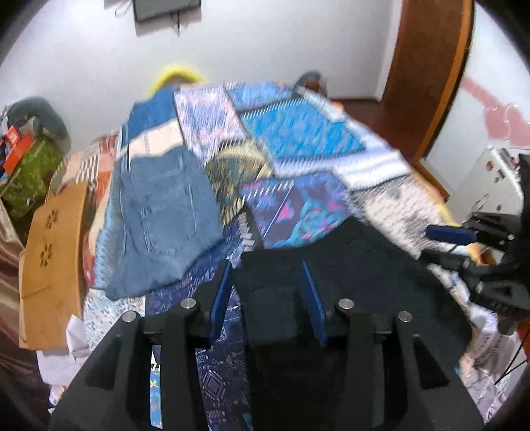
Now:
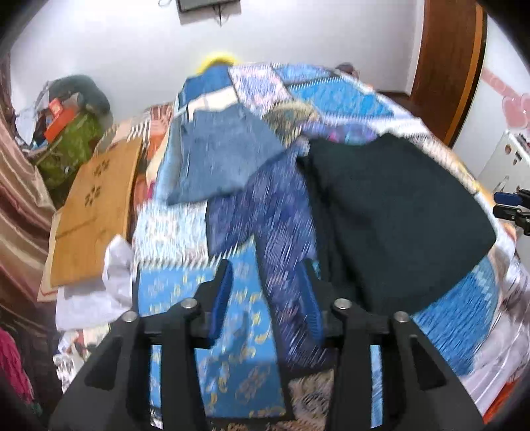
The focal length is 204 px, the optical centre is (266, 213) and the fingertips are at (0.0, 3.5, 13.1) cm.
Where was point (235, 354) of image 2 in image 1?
out of view
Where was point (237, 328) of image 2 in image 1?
out of view
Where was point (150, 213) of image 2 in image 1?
[94, 310]
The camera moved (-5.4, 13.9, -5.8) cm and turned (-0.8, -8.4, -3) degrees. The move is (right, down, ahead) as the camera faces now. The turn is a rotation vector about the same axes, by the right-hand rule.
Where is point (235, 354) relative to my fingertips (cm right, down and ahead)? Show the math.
Same point in image 1: out of view, so can't triangulate
Estimated depth ≈ 15.7 cm
Right of the camera ≈ -2.9 cm
Down from the camera ≈ 13.3 cm
Offset = (right, down, depth) − fingertips = (-2.9, 13.3, 15.7) − (0.0, 3.5, 13.1) = (-2.9, 9.8, 2.6) cm
Would the fingertips close on that exact spot? no
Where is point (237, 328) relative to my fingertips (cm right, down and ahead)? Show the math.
Same point in image 1: out of view, so can't triangulate
Estimated depth ≈ 17.9 cm
Right of the camera ≈ -2.8 cm
Down from the camera ≈ 11.4 cm
Offset = (right, down, depth) − fingertips = (-2.8, 11.4, 17.9) − (0.0, 3.5, 13.1) = (-2.8, 7.9, 4.8) cm
Would the fingertips close on that exact spot? no
